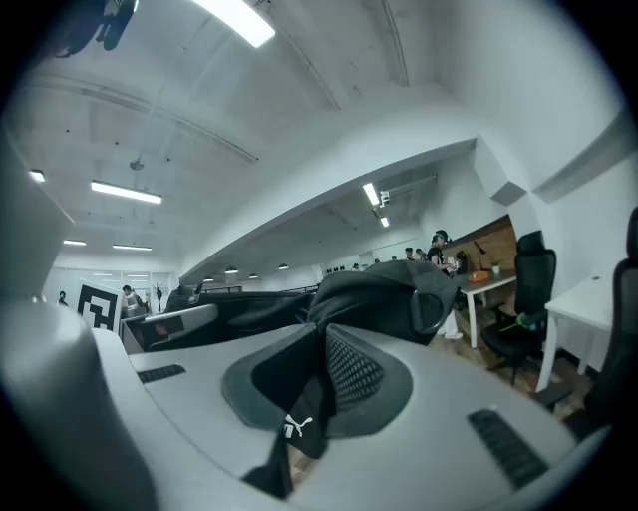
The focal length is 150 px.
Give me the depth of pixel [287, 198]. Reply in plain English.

The z-distance from the camera to pixel [287, 198] is 65.8 in.

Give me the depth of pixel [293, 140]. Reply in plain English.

The z-distance from the camera to pixel [293, 140] is 65.4 in.

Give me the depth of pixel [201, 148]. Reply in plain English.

The z-distance from the camera to pixel [201, 148] is 61.3 in.

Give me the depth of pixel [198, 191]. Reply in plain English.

The z-distance from the camera to pixel [198, 191] is 89.8 in.

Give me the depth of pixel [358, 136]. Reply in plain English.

The z-distance from the camera to pixel [358, 136] is 50.1 in.

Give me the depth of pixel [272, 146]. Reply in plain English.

The z-distance from the camera to pixel [272, 146] is 72.4 in.

